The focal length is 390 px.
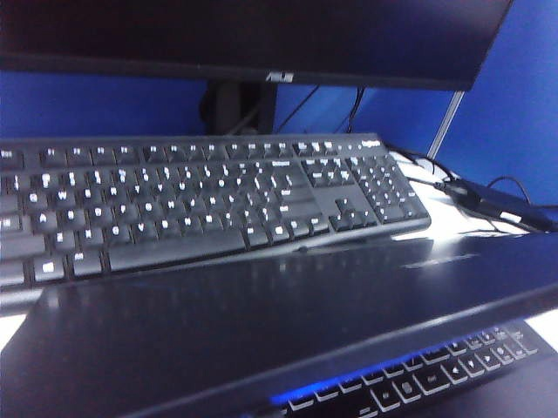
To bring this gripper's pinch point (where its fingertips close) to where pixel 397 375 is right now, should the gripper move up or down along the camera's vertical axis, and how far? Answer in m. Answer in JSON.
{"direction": "down", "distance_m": 0.073}

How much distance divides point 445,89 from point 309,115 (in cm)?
20.1

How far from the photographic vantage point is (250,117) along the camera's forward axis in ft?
1.441

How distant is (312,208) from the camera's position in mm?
410

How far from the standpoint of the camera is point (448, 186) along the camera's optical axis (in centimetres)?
53.9

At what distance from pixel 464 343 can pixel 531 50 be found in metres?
0.577

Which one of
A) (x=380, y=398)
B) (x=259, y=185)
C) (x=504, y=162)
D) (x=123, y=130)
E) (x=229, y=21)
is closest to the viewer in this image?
(x=380, y=398)

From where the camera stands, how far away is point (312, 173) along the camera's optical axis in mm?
441

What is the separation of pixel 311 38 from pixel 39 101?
291 mm

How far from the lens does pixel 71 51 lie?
28.9 cm

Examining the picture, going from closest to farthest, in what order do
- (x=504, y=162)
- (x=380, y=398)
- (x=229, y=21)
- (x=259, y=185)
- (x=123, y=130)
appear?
(x=380, y=398), (x=229, y=21), (x=259, y=185), (x=123, y=130), (x=504, y=162)

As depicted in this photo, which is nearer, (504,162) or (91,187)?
(91,187)

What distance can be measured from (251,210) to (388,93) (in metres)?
0.418

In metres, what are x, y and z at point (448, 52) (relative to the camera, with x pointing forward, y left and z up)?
(0.466, -0.190, 0.185)

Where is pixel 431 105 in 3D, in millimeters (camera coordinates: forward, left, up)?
(756, -275, 199)

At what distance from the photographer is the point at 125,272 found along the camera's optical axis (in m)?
0.300

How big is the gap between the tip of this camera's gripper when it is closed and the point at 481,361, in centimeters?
26.0

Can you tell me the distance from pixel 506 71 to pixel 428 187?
0.303 meters

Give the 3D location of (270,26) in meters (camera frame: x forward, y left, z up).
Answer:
(0.348, 0.014, 0.161)

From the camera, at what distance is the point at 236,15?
0.329 meters

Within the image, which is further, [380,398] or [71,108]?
[71,108]

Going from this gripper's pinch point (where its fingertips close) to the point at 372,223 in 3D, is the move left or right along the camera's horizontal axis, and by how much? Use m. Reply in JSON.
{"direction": "right", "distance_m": 0.104}

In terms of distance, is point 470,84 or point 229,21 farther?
point 470,84

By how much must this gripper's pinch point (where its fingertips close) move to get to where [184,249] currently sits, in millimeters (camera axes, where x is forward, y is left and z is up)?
(233, 75, 5)

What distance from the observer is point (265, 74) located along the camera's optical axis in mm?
376

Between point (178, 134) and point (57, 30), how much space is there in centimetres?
23.3

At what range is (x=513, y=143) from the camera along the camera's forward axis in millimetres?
703
